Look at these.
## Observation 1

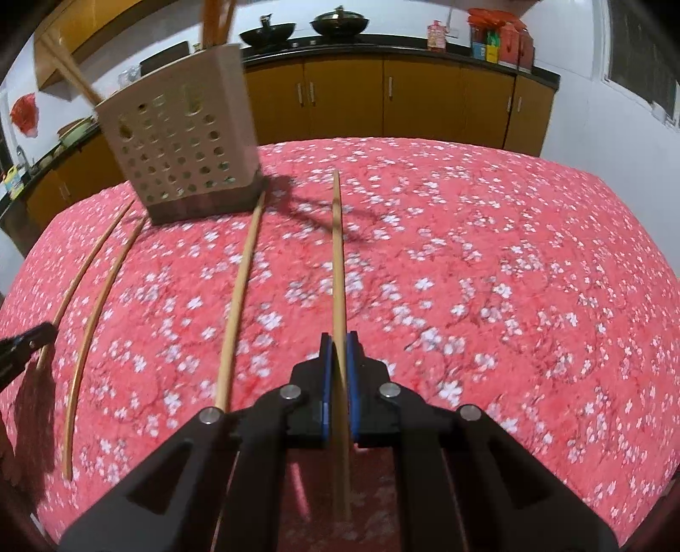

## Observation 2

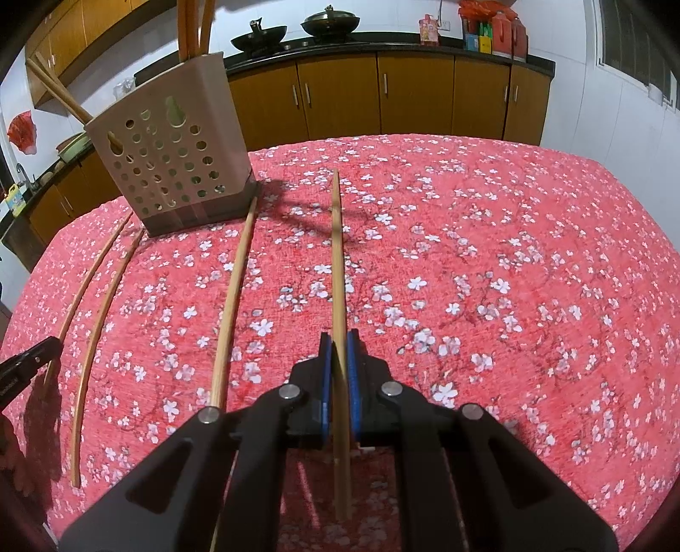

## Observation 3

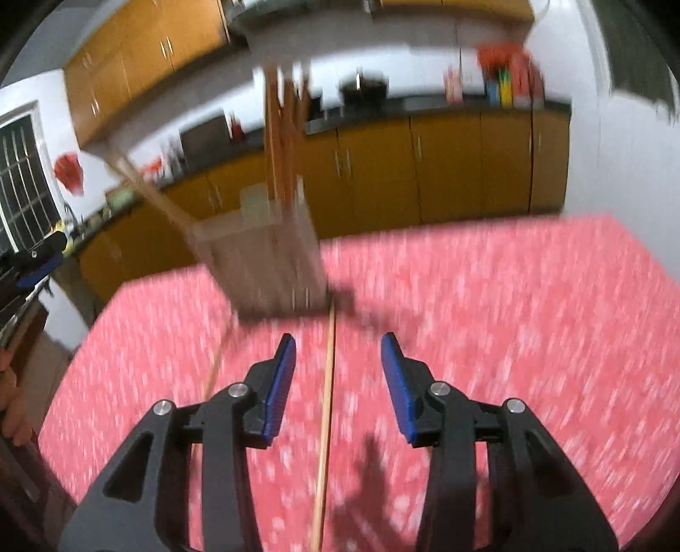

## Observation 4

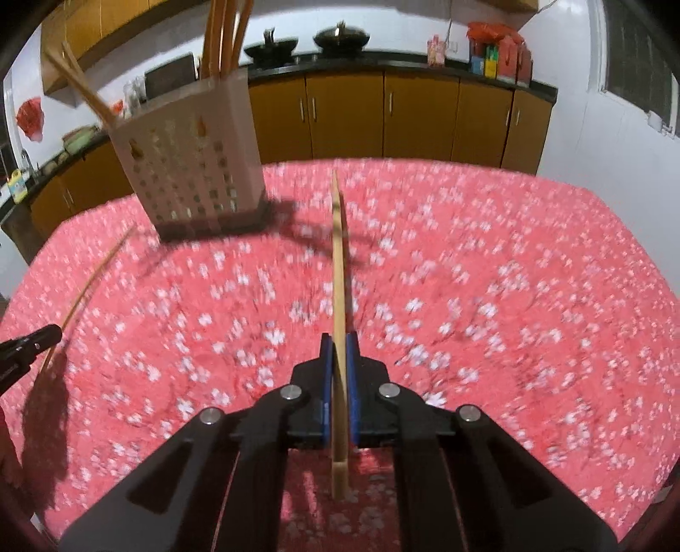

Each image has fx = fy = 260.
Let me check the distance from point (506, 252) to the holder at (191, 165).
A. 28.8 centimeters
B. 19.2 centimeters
A.
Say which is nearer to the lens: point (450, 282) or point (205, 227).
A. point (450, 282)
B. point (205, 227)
A.
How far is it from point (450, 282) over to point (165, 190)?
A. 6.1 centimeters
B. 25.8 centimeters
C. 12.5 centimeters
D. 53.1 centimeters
B.
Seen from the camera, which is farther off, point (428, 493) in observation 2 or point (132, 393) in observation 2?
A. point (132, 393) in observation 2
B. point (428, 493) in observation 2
A.
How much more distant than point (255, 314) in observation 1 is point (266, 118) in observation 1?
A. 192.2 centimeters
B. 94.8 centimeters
B.
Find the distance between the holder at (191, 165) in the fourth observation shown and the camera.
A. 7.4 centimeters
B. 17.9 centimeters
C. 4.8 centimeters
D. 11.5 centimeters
B.
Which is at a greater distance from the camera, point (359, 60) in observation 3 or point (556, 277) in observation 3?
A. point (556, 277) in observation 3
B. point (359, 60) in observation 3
B.
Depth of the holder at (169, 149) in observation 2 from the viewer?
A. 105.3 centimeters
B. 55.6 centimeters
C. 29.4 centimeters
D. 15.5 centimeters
D.
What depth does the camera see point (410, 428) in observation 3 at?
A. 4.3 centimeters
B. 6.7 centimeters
B.
